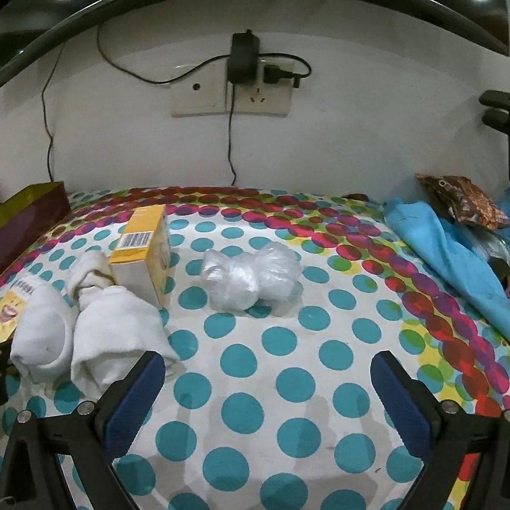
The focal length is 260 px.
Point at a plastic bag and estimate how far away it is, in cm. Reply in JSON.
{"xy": [235, 282], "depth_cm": 17.2}
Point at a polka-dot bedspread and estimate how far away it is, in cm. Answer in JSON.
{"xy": [269, 434], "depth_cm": 12.3}
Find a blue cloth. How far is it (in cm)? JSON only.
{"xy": [444, 258], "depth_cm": 22.3}
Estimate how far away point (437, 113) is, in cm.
25.6
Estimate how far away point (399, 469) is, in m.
0.102
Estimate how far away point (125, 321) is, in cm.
12.5
